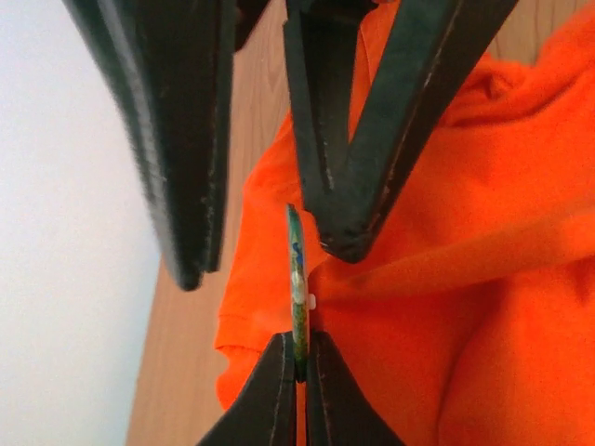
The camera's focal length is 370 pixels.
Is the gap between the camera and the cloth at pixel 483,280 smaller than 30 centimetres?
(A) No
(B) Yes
B
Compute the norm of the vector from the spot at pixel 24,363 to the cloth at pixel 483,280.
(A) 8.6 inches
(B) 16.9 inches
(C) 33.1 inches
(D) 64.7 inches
B
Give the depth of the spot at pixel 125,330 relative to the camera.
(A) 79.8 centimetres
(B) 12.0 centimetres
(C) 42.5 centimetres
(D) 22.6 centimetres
C
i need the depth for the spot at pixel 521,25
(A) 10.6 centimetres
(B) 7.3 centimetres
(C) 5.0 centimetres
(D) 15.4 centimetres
D
